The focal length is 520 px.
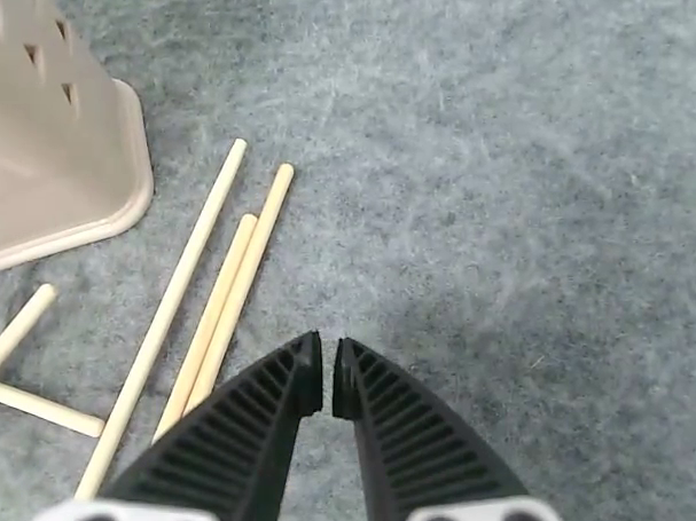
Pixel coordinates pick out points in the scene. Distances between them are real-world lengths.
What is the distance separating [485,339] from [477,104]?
8.7 cm

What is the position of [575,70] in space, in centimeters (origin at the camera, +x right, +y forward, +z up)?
(8.3, 18.8, 6.9)

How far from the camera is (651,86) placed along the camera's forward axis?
7.14 inches

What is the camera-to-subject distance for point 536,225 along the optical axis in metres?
0.17

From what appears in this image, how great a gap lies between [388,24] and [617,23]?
0.283ft

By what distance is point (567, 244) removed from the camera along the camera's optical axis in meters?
0.17

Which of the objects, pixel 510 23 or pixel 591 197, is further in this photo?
pixel 510 23

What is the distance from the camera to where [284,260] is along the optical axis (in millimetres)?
179

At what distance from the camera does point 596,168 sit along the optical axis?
0.17 m

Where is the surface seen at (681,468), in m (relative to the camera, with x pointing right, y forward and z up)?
(0.091, 0.139, -0.057)

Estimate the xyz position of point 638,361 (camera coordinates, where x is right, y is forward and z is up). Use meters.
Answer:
(0.085, 0.150, -0.030)

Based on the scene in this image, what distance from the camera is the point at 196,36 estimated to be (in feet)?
0.72

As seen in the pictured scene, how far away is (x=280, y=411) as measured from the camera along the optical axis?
10.1cm

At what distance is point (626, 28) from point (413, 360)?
0.15 metres

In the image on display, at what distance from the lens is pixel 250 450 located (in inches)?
3.60

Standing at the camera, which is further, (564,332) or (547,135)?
(547,135)

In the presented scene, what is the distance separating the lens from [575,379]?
151 millimetres

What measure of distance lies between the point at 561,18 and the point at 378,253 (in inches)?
4.58

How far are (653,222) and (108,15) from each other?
233 millimetres

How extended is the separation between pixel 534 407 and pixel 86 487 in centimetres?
13.4

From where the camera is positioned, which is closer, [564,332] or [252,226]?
[564,332]
